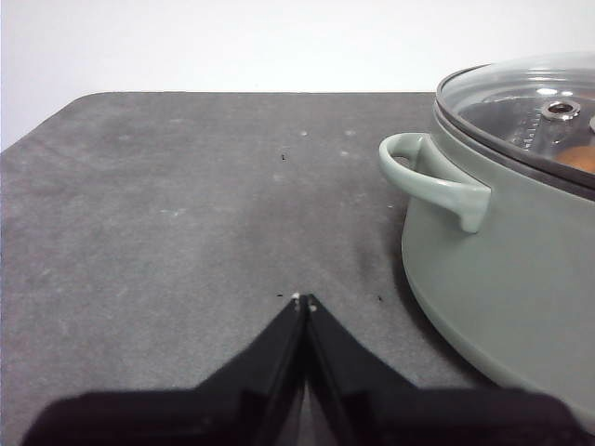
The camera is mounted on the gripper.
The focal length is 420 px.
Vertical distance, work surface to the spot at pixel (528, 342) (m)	0.057
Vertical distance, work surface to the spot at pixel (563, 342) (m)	0.067
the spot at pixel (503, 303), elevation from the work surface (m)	0.068
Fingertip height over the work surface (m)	0.118
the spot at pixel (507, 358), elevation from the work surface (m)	0.040
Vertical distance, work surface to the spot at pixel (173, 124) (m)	0.000
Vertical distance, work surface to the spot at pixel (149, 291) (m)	0.000
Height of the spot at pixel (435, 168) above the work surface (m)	0.115
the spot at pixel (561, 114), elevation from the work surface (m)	0.118
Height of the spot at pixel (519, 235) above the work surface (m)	0.106
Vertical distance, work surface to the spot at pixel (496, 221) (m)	0.108
